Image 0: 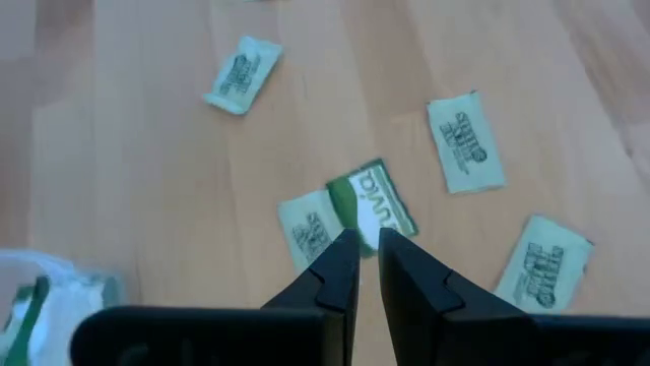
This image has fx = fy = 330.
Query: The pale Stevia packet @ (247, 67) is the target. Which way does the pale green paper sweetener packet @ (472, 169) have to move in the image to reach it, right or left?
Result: left
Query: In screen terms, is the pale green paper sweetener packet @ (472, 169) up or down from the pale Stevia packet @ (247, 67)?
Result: down
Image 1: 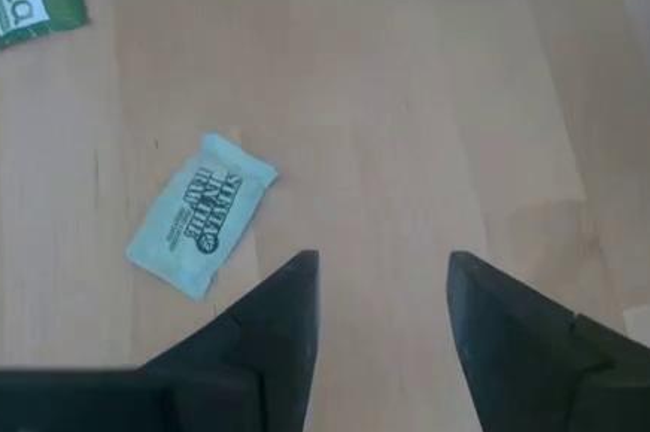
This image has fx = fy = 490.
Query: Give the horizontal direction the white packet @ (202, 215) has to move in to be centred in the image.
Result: right
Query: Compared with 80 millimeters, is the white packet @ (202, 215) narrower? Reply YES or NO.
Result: YES.
